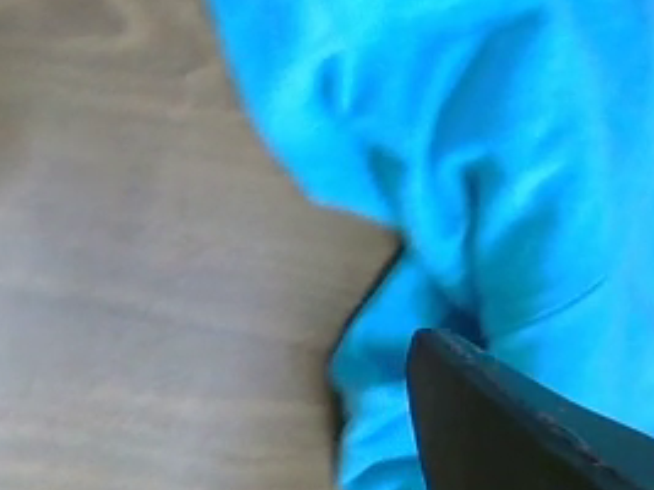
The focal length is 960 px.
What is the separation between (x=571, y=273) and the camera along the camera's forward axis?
0.265 metres

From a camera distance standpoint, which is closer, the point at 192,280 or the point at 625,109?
the point at 192,280

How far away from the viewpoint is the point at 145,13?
20.4cm

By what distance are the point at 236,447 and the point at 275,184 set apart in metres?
0.071

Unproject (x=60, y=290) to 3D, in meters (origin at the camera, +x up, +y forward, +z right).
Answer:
(-0.010, 0.207, -0.060)

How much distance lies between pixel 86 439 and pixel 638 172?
0.554 ft

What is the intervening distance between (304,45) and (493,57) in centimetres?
5.3

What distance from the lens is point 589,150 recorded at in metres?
0.256

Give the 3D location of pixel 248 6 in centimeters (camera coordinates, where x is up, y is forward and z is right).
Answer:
(5.3, 21.1, -1.8)

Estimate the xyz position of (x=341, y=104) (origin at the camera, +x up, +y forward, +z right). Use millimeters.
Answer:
(34, 231, 3)

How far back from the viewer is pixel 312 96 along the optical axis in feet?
0.755

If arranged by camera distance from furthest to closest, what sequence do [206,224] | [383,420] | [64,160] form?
[383,420], [206,224], [64,160]

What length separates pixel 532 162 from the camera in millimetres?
250

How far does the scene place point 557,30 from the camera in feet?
0.798

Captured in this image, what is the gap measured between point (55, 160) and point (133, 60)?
0.028 metres

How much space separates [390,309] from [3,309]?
0.112 meters

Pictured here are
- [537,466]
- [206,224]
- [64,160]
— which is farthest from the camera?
[206,224]

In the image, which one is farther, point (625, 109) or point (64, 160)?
point (625, 109)

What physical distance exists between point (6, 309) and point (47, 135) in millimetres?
39

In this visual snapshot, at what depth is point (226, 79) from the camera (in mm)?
222

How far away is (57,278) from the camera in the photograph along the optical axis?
0.676 feet

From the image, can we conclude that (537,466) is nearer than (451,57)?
Yes

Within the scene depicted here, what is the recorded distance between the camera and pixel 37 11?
0.615ft
